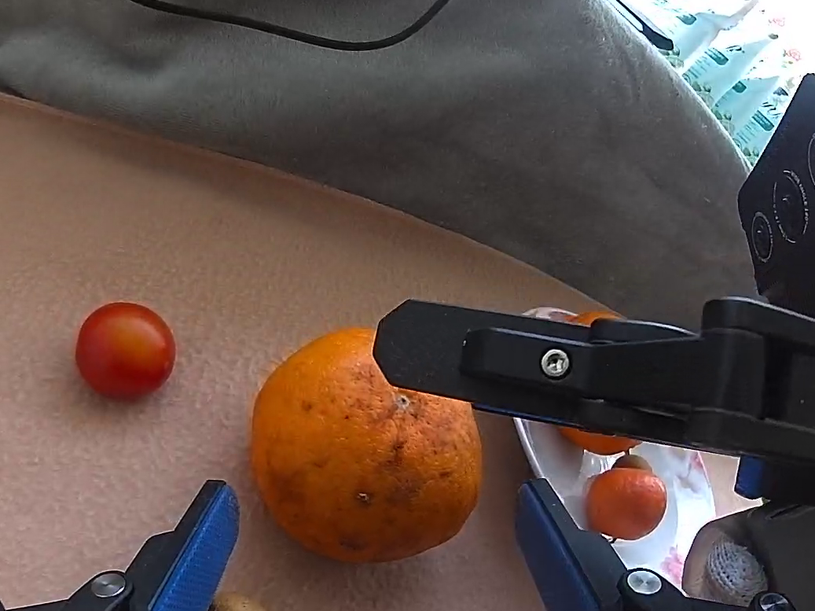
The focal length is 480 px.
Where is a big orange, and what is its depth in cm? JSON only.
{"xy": [368, 470], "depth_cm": 12.3}
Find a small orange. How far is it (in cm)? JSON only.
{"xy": [625, 502], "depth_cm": 19.1}
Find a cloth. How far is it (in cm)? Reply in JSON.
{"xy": [530, 126], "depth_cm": 22.5}
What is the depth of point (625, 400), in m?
0.07
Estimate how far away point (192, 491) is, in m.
0.14
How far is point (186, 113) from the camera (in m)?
0.20
